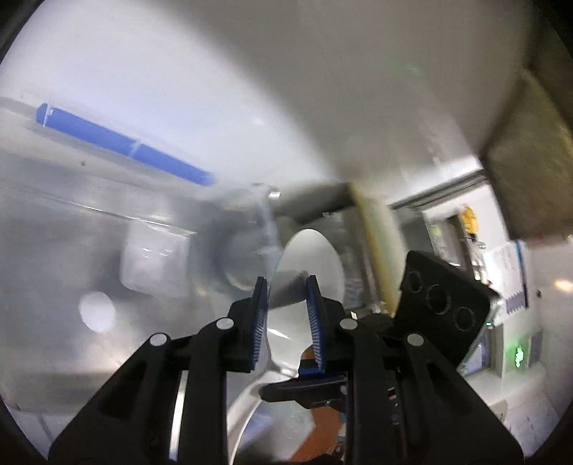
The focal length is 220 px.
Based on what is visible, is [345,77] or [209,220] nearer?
[345,77]

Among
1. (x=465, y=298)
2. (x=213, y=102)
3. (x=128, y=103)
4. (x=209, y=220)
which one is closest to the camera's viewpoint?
(x=465, y=298)

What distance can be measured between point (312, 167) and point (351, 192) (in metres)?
0.152

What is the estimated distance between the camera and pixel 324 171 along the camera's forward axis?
1.365ft

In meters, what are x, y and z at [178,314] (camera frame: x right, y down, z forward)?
(-0.142, 0.105, 0.252)

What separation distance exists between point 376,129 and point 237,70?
24.4 centimetres

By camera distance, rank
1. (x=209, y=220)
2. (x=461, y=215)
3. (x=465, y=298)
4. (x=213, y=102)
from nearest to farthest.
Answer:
(x=465, y=298) → (x=213, y=102) → (x=209, y=220) → (x=461, y=215)

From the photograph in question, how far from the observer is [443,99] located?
24.3 cm

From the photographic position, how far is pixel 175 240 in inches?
11.52

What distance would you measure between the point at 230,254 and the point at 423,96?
411 millimetres

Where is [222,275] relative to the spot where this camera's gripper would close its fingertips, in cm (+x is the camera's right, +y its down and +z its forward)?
(-10.5, 3.3, 22.5)

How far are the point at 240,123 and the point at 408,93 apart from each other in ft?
0.801

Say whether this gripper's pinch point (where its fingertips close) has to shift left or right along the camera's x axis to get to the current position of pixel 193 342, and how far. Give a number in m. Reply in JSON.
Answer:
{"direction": "left", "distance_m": 0.032}

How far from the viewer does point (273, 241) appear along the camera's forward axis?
0.317 meters

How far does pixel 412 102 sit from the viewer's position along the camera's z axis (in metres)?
0.253

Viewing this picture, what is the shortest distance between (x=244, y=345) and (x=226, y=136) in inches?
10.40

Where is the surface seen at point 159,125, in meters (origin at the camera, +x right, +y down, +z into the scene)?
(-0.146, -0.126, 0.201)

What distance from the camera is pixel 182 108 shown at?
0.194 m

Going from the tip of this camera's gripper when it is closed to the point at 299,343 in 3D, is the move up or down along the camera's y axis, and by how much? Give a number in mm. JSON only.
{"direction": "down", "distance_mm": 37}

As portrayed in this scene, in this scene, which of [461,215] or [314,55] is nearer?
[314,55]

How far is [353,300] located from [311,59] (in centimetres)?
45.6

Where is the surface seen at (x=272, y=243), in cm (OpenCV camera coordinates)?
(-1.9, 1.3, 31.7)

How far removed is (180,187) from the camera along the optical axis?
32.5 centimetres

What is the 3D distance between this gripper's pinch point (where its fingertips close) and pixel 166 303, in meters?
0.197

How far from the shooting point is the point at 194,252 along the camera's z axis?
1.045 ft

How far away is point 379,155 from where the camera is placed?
0.397m
